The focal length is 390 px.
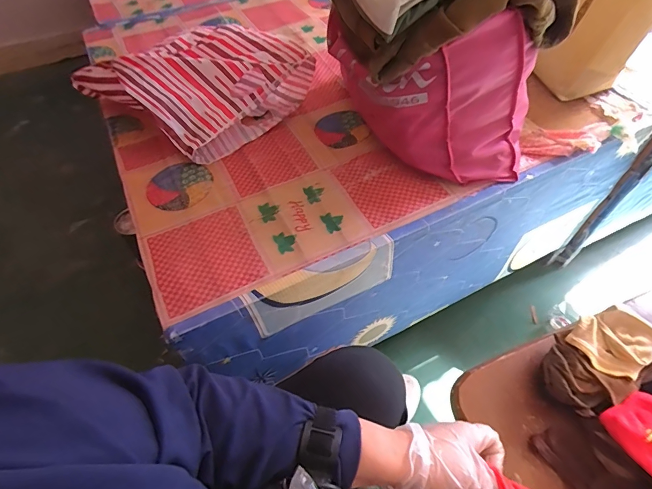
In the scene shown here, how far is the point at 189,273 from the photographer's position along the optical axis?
552 mm

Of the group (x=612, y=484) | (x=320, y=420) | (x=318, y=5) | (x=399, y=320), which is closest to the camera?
(x=320, y=420)

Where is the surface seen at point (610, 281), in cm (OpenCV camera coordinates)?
(78.9, 10.2, 107.3)

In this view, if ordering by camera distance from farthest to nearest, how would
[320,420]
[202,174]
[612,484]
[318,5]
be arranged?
[318,5], [202,174], [612,484], [320,420]

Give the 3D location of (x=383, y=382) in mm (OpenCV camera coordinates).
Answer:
(72, 175, 489)

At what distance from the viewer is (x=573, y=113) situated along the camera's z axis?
76.1cm

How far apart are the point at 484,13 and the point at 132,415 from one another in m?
0.53

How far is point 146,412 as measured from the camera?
291 mm

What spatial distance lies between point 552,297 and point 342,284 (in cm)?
77.3

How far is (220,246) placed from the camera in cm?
57.6

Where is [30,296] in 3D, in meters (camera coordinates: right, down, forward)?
(-0.903, 0.160, 1.184)

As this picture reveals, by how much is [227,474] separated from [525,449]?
372 mm

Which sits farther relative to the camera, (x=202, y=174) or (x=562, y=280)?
(x=562, y=280)

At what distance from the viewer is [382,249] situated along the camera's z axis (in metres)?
0.57

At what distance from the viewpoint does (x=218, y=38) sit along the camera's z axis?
70.5 centimetres

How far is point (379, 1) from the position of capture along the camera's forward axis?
17.19 inches

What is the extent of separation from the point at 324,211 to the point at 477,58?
0.968 feet

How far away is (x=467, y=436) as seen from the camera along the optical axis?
387 millimetres

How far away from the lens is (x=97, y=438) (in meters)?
0.22

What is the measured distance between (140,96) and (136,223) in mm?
243

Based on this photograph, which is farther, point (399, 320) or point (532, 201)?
point (399, 320)

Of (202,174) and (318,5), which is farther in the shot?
(318,5)

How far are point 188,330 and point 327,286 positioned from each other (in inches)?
7.97
